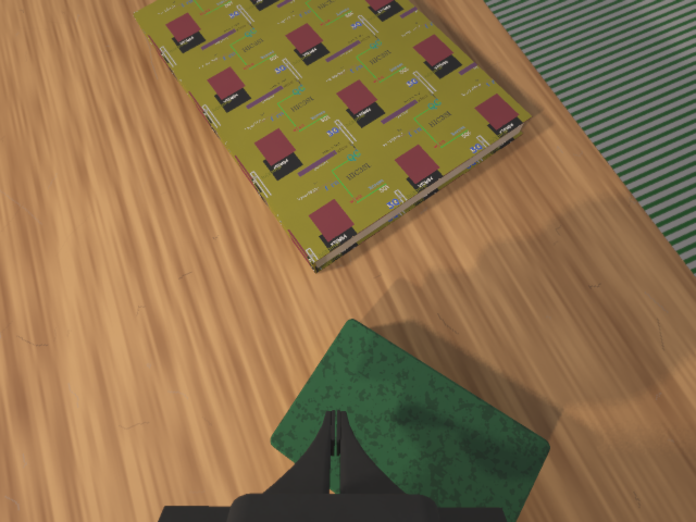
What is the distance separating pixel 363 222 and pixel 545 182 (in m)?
0.111

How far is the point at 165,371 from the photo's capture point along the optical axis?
229 millimetres

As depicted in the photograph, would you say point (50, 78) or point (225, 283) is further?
point (50, 78)

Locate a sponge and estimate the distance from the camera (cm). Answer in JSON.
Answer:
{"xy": [414, 426], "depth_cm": 18.6}

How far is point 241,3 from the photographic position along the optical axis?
0.292 m

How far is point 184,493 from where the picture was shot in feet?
0.686

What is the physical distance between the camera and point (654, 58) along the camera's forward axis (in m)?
1.231

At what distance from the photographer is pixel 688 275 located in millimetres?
231

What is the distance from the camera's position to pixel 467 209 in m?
0.251

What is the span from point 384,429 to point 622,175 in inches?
46.68

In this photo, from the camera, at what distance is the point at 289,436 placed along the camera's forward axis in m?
0.187

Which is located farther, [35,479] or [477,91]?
[477,91]

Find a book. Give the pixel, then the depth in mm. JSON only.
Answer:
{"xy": [334, 107], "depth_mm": 260}

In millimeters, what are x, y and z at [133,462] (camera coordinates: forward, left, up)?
(215, 105, -99)

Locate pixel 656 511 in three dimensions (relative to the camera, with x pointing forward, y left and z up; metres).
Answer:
(0.196, -0.138, -0.112)

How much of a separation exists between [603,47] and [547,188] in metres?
1.304

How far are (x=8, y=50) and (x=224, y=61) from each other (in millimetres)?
170

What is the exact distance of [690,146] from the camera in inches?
44.53

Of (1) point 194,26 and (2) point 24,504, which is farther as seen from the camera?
(1) point 194,26
